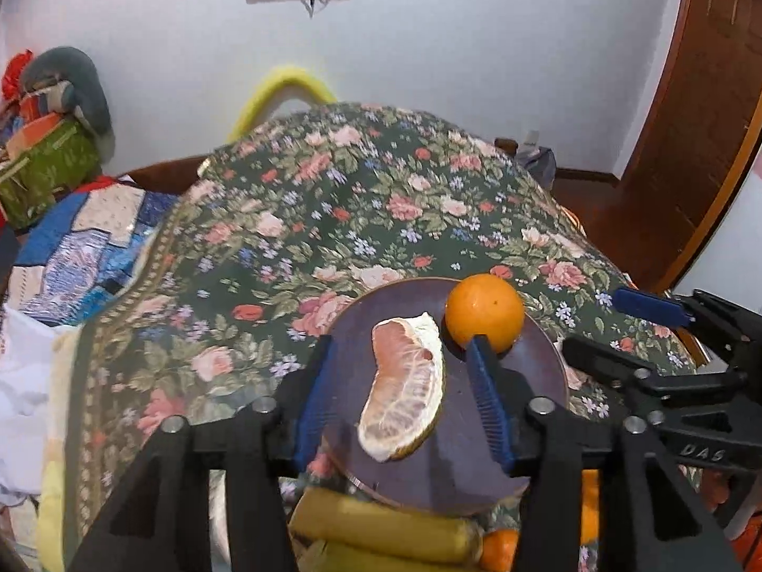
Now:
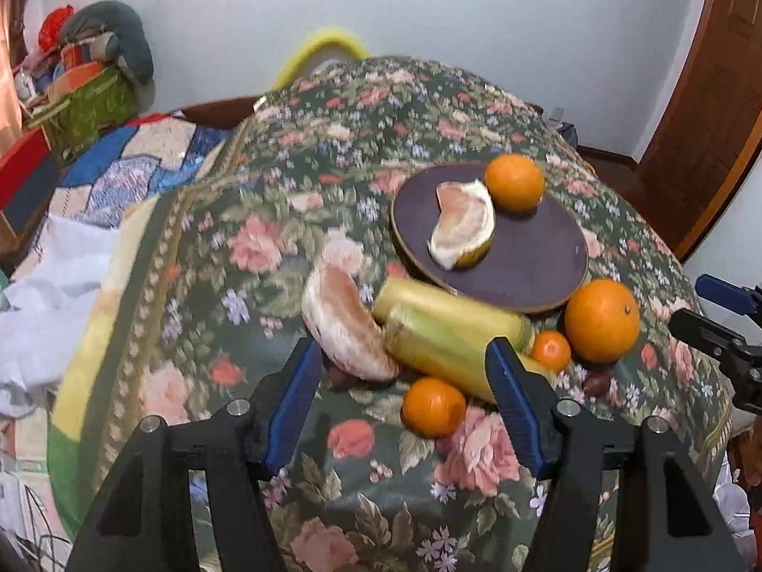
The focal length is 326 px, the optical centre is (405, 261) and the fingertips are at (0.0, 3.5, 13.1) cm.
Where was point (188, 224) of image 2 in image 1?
[106, 378]
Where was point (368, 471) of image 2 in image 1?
out of view
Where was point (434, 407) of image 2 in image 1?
out of view
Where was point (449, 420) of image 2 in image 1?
out of view
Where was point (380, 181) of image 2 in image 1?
[305, 316]
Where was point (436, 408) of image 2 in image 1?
out of view
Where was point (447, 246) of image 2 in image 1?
[378, 435]
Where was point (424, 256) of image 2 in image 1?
[352, 443]
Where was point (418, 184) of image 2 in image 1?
[351, 320]
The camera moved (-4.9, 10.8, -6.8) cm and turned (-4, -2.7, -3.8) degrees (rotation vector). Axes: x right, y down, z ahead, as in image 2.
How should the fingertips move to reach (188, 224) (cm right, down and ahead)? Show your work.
In image 1: (106, 378)
Lens distortion: too large to triangulate
Depth ~ 26.1 cm
Right of the camera ~ -20.8 cm
Down from the camera ~ -3.5 cm
Offset = (right, down, depth) - fingertips = (-20.8, -3.5, 26.1) - (0.0, 3.5, 13.1) = (-20.8, -7.0, 13.0) cm
Between the fingers? no
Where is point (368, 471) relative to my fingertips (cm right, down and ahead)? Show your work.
In image 1: out of view, so can't triangulate
Depth ~ 15.1 cm
Right of the camera ~ -2.0 cm
Down from the camera ~ 11.6 cm
Offset = (right, down, depth) - fingertips = (-2.0, 11.6, 15.1) - (0.0, 3.5, 13.1) = (-2.0, 8.1, 2.0) cm
Between the fingers? no
